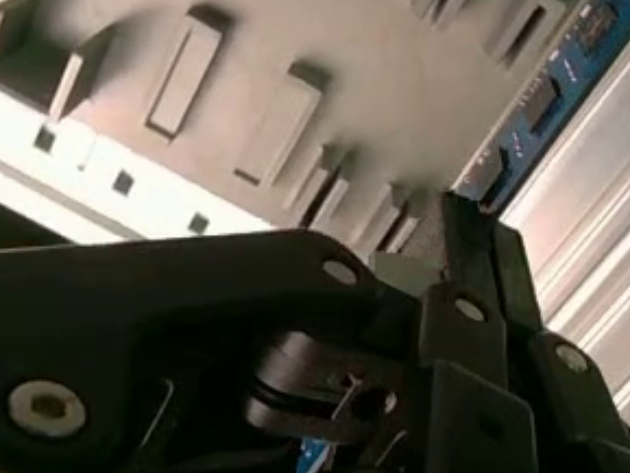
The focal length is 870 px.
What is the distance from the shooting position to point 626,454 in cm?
10.0

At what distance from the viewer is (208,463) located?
3.99 inches

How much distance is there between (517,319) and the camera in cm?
13.3

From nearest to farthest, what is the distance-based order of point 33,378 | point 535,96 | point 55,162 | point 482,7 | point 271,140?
point 33,378 < point 535,96 < point 482,7 < point 271,140 < point 55,162

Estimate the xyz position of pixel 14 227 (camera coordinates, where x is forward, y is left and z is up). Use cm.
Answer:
(136.7, 45.2, 1.1)

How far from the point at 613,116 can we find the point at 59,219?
26.8cm

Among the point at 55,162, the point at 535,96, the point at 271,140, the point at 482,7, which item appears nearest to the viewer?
the point at 535,96

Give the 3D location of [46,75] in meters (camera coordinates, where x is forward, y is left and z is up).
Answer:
(0.387, 0.113, 0.068)

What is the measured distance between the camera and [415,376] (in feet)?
0.341

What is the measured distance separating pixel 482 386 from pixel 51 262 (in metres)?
0.050

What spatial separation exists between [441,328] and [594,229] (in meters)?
0.319

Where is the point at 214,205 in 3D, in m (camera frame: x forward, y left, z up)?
(0.427, 0.047, 0.014)

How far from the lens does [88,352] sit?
83 mm

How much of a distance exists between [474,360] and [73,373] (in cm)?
5.3

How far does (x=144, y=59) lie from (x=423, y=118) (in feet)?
0.407

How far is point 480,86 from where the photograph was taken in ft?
1.244

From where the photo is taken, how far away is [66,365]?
0.080m

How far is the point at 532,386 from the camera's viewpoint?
0.120 metres

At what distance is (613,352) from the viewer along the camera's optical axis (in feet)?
1.438

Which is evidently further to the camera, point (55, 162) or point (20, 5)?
point (55, 162)

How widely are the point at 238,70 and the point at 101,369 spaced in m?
0.319

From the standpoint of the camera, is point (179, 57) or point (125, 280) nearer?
point (125, 280)
